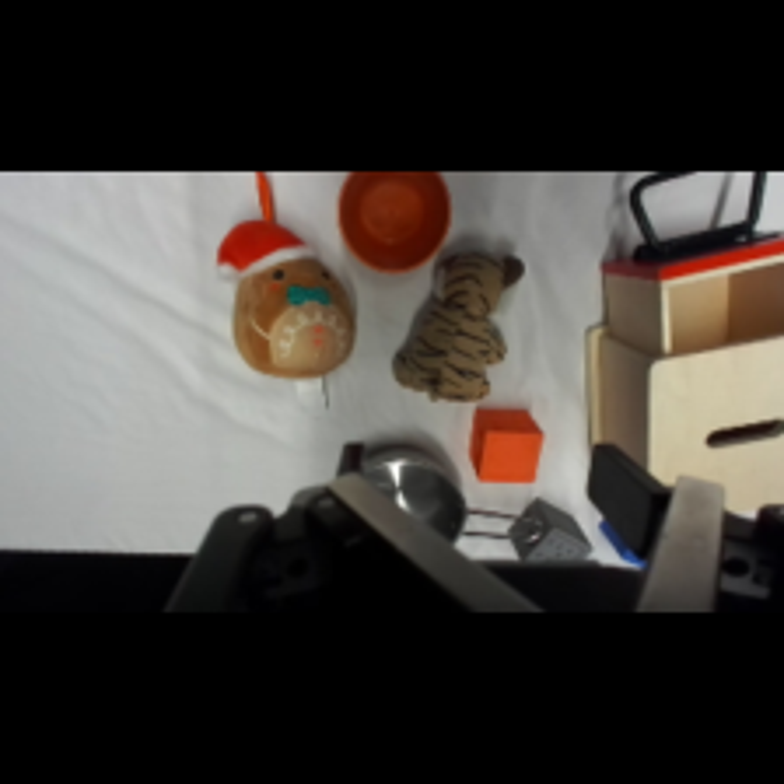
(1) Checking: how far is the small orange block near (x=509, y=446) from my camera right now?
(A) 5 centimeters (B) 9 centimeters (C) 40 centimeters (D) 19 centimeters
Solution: C
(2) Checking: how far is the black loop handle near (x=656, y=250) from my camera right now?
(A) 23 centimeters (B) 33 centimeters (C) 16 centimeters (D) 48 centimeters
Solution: B
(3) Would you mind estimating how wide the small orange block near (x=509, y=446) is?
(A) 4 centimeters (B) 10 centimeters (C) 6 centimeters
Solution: C
